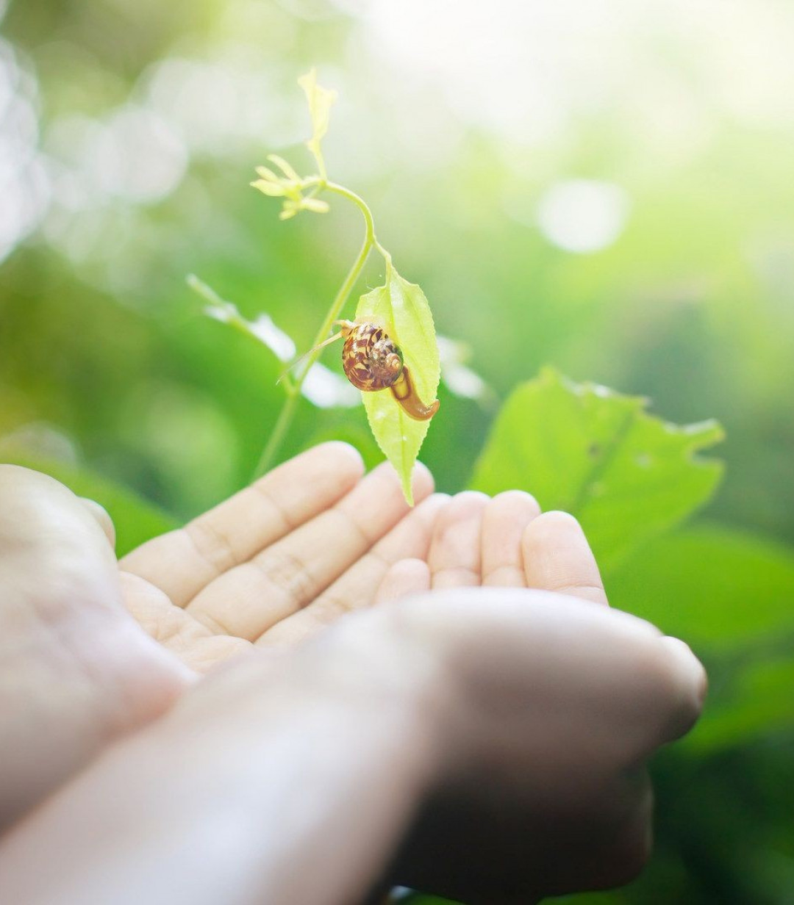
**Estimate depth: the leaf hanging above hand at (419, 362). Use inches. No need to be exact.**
13 in

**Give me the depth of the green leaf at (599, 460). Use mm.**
400 mm

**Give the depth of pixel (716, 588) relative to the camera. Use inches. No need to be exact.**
18 in

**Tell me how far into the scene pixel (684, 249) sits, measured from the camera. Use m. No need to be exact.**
0.52 m

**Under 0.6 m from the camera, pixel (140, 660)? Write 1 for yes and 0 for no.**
1

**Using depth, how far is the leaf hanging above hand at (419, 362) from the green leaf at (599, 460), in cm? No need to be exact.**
9 cm

